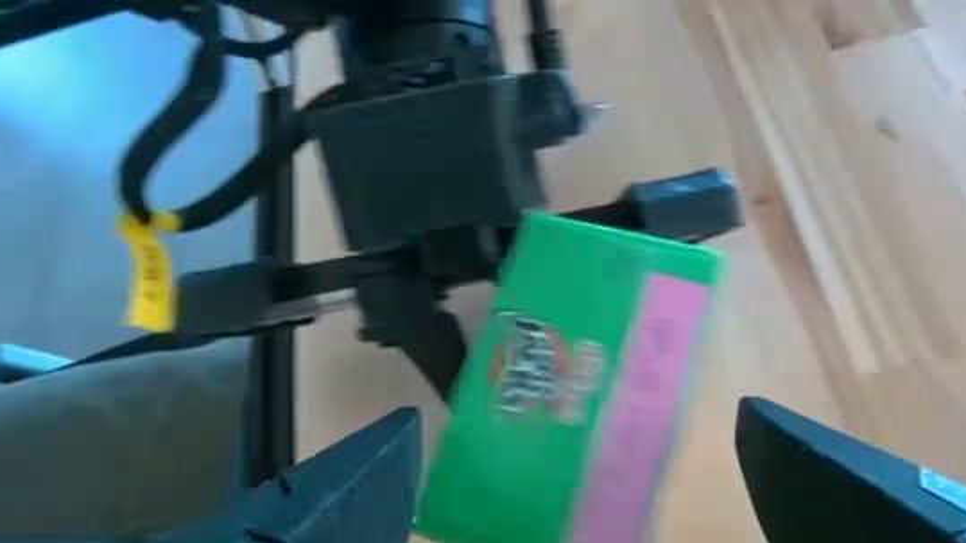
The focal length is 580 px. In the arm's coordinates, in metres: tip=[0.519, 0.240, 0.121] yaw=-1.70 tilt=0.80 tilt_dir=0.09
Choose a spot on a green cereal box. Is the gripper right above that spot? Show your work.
Green cereal box: at (577, 375)
Where the gripper would land: (584, 426)
Error right in the picture ≈ 0.000 m
Error up in the picture ≈ 0.011 m
Picture right, in the arm's axes = (cos(yaw), sin(yaw)) = (cos(-1.70), sin(-1.70)) = (-0.129, -0.992)
Picture up, in the arm's axes = (-sin(yaw), cos(yaw)) = (0.992, -0.129)
Move = error right · picture right + error up · picture up = 0.000 · (-0.129, -0.992) + 0.011 · (0.992, -0.129) = (0.011, -0.001) m
Goal = tip + move = (0.519, 0.240) + (0.011, -0.001) = (0.530, 0.239) m
Distance to move = √(0.011² + (-0.001)²) = 0.011 m
Lined up (within 0.02 m)? 0.011 < 0.02, so yes
